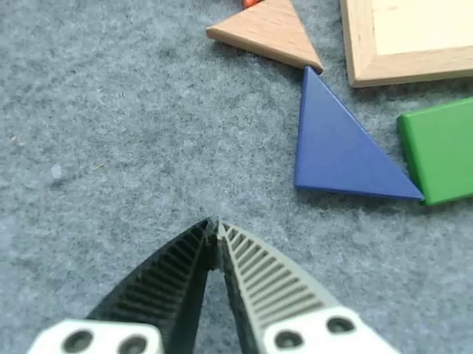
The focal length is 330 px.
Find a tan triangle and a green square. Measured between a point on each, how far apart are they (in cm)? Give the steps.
Tan triangle: pixel (267, 33), depth ≈ 12.7 cm
Green square: pixel (443, 150), depth ≈ 12.0 cm
Offset across the image ≈ 7.7 cm
Depth offset = 12.7 - 12.0 = 0.7 cm
Total distance = √(offset across the image² + depth offset²) = √(7.7² + 0.7²) = 7.7 cm
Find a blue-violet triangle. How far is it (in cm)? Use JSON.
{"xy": [336, 151], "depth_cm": 12.2}
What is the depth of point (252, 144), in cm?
13.4
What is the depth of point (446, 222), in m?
0.13
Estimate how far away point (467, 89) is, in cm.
13.1
